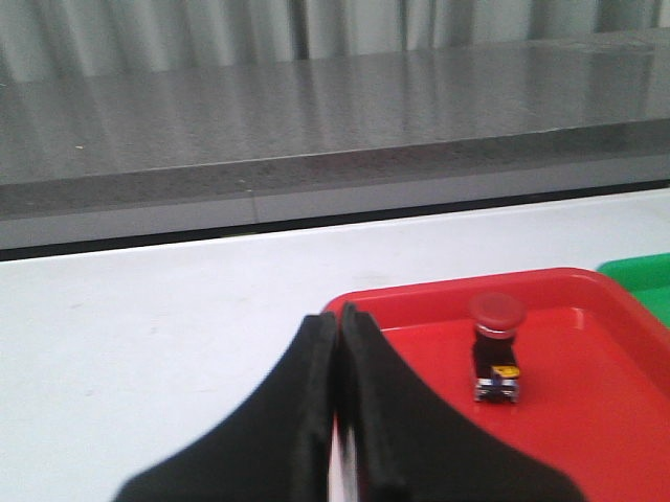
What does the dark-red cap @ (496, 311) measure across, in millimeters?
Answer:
36 mm.
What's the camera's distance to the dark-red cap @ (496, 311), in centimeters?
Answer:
35.2 cm.
